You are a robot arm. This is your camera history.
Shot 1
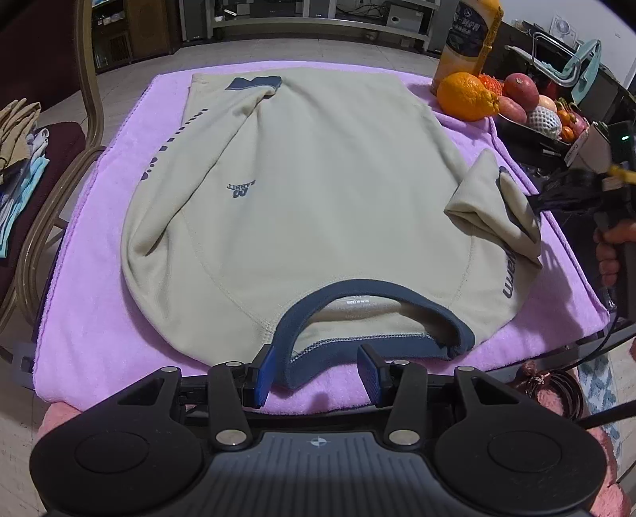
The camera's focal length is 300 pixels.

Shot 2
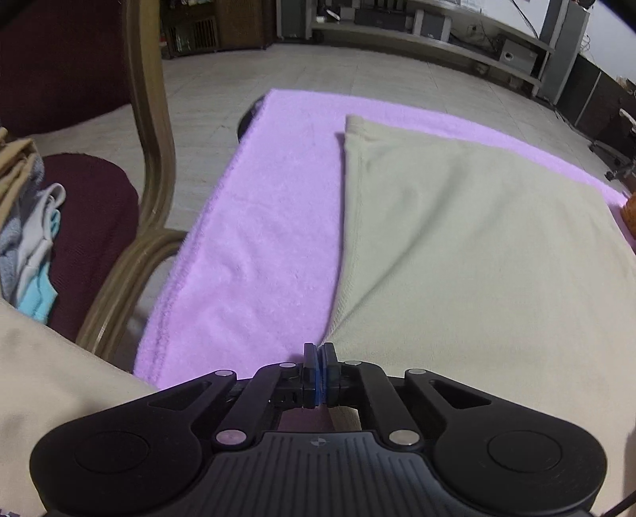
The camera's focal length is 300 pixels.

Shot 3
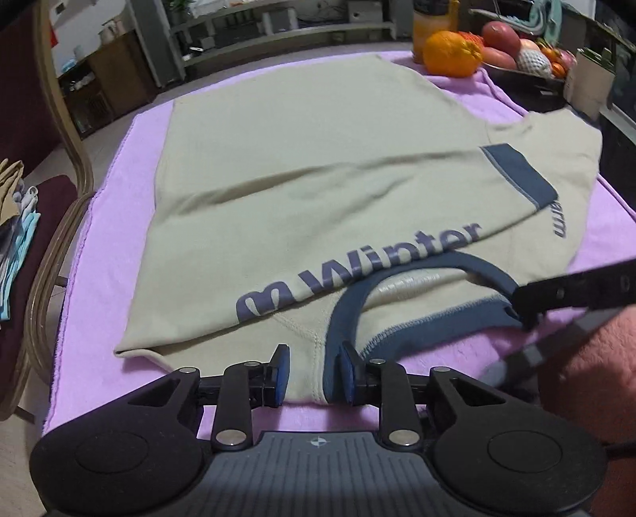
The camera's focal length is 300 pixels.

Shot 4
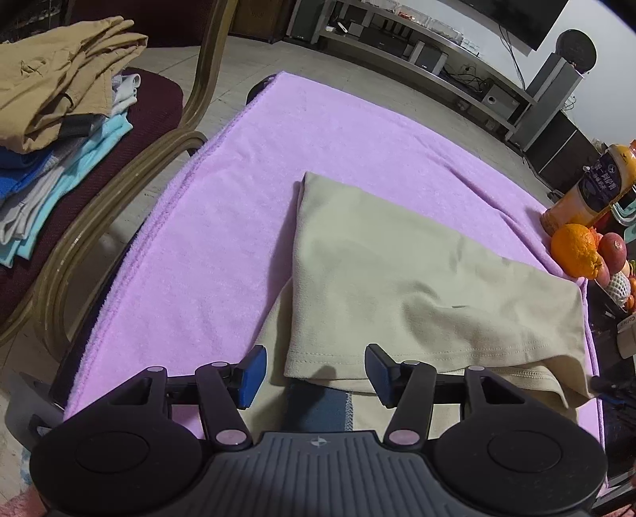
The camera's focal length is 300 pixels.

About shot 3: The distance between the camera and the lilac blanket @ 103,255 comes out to 25cm.
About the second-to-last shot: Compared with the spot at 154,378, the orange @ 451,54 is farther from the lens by 15cm.
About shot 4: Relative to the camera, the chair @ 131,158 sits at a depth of 23cm.
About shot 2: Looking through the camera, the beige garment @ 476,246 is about 22cm away.
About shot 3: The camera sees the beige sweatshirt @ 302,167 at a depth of 27cm.
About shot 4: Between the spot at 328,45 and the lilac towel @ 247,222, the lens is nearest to the lilac towel @ 247,222.
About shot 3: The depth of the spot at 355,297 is 18cm.
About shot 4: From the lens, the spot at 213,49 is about 27cm away.
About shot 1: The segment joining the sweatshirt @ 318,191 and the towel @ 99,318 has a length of 24cm.
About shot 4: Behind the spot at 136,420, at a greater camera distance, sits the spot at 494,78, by 149cm.
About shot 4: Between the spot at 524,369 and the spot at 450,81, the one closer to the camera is the spot at 524,369.
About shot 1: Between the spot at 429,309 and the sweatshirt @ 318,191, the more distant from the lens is the sweatshirt @ 318,191.
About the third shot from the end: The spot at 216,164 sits 83cm from the camera.
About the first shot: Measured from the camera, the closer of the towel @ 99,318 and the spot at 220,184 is the towel @ 99,318.
